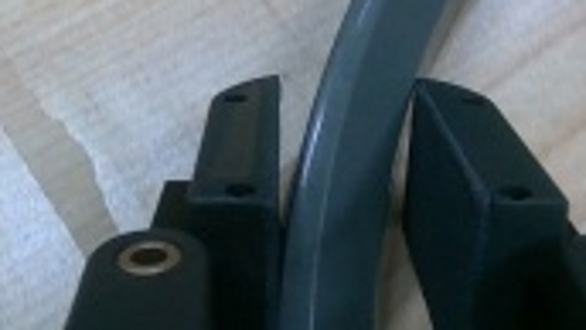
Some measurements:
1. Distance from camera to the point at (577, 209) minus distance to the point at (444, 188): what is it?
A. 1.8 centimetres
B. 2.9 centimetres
B.
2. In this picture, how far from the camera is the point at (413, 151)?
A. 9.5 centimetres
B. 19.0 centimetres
A.
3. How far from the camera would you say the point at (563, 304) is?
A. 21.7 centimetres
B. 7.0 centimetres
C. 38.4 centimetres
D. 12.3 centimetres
B.
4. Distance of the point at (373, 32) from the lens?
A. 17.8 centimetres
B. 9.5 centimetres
B.
